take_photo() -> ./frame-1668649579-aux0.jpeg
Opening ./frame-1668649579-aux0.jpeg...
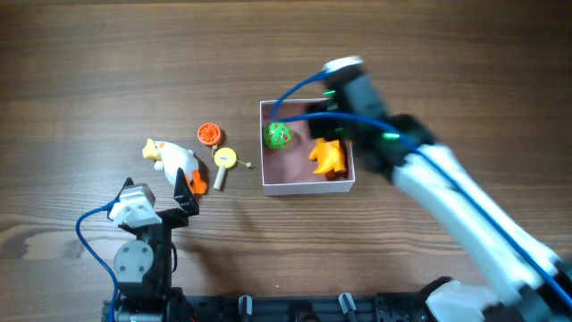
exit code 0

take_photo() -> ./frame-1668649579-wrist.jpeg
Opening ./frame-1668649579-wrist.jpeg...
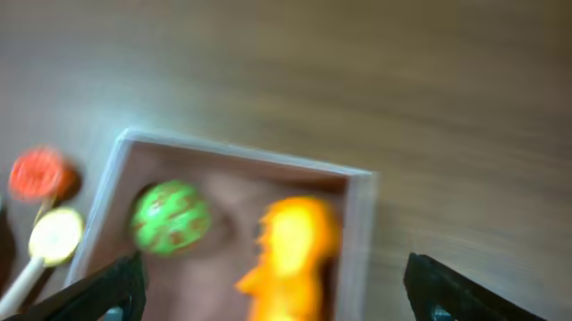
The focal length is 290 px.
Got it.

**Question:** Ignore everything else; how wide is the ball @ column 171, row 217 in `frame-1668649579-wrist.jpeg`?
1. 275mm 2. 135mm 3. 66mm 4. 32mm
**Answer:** 3

